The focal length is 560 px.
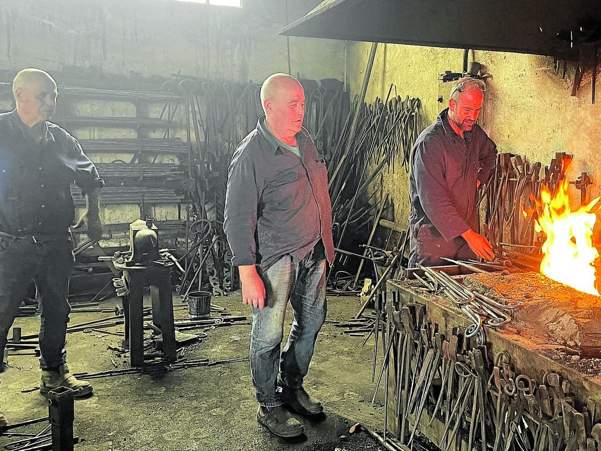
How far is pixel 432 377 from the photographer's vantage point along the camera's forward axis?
2438mm

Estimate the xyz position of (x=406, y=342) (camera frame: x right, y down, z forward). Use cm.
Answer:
(50, 55, 262)

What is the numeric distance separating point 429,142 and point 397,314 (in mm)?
1289

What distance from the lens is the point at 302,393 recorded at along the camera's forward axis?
3306 millimetres

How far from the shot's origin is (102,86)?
697 centimetres

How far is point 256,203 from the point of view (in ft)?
9.56

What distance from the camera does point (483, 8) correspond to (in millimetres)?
2877

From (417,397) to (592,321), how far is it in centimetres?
103

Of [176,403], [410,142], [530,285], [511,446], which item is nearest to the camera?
[511,446]

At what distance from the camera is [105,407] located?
3.55m

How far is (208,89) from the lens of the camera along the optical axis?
726cm

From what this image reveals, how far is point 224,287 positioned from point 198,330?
5.77 ft

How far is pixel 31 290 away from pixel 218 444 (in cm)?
393

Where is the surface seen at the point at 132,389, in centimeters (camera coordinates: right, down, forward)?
(-111, 109, 381)

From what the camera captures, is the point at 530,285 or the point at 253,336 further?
the point at 253,336

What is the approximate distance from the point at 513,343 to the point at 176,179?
5.86 metres

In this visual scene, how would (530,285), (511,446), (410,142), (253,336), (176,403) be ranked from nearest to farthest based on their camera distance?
1. (511,446)
2. (530,285)
3. (253,336)
4. (176,403)
5. (410,142)

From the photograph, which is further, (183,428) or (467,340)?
(183,428)

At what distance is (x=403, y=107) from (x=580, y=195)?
2.91m

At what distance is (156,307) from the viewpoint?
4320 millimetres

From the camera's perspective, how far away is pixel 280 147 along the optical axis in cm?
296

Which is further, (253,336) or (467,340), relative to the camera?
(253,336)

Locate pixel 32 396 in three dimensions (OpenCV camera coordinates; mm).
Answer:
(-1705, 1095, 3720)
